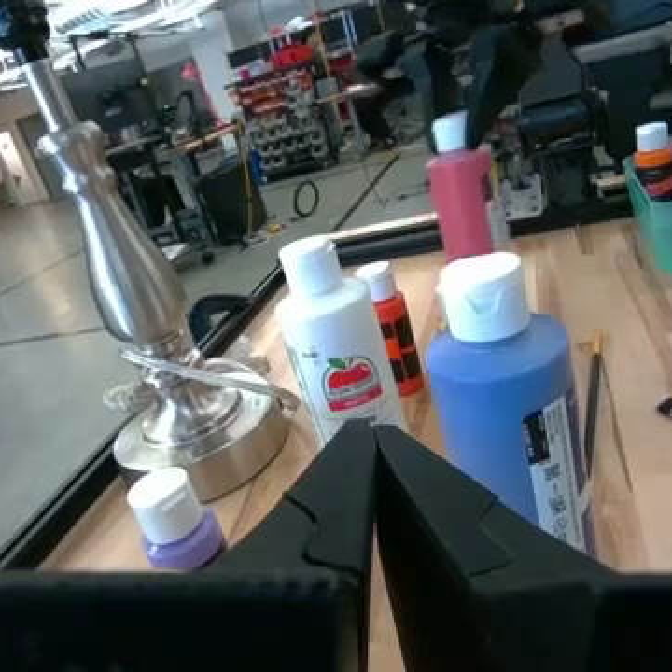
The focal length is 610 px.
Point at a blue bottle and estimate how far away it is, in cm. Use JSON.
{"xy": [501, 366], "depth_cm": 20.8}
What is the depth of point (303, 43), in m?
4.189
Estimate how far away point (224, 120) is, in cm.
441.7
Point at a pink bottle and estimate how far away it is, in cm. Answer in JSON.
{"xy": [467, 206], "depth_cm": 45.5}
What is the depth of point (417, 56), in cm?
43.7
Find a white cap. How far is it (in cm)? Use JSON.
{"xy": [484, 292], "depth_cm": 20.8}
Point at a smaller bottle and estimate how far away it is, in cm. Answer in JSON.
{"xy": [182, 529], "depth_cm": 30.7}
